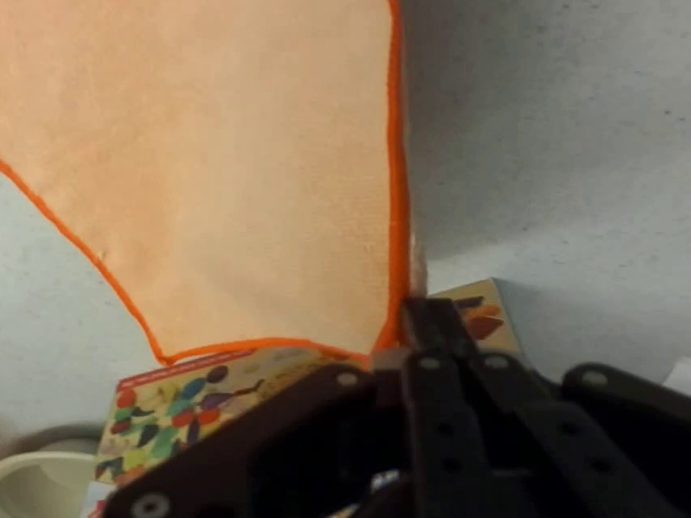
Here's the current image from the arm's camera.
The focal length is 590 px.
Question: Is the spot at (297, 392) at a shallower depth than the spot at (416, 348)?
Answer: Yes

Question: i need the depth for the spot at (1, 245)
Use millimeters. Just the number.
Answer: 351

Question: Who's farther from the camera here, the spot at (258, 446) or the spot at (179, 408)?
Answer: spot at (179, 408)

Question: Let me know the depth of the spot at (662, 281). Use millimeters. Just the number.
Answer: 400

